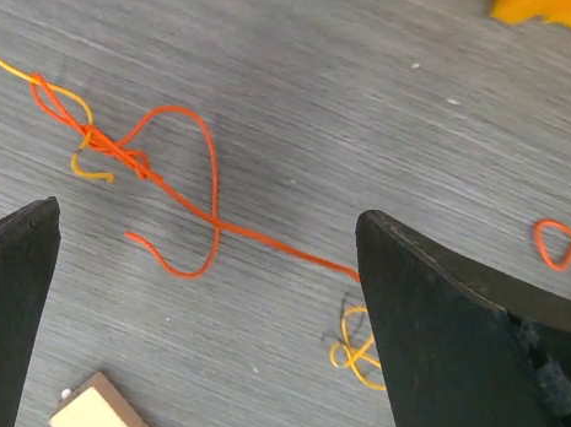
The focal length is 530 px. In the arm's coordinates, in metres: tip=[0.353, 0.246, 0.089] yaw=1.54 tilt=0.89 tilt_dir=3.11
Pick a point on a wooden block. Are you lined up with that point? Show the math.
Wooden block: pixel (98, 417)
Where the gripper would land if lowered vertically: (209, 198)
Error right in the picture ≈ -0.044 m
Error up in the picture ≈ -0.088 m
Picture right, in the arm's axes = (cos(yaw), sin(yaw)) = (cos(1.54), sin(1.54)) = (0.031, 1.000)
Picture up, in the arm's axes = (-sin(yaw), cos(yaw)) = (-1.000, 0.031)
Move = error right × picture right + error up × picture up = -0.044 × (0.031, 1.000) + (-0.088) × (-1.000, 0.031) = (0.087, -0.047) m
Target = tip + move = (0.353, 0.246) + (0.087, -0.047) = (0.440, 0.199) m
Length of the move = √(0.087² + (-0.047)²) = 0.099 m
Lined up (within 0.02 m)? 0.099 ≥ 0.02, so no
